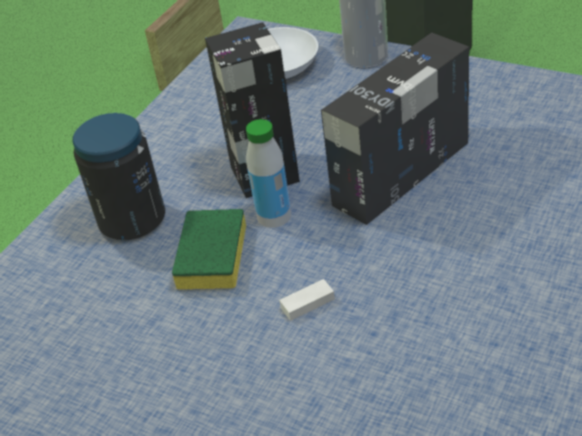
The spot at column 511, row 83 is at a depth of 1.349 metres.
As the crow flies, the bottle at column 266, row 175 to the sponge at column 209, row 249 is 0.110 metres.
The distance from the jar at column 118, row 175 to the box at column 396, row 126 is 0.332 metres.
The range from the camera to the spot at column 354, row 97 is 1.108 metres.
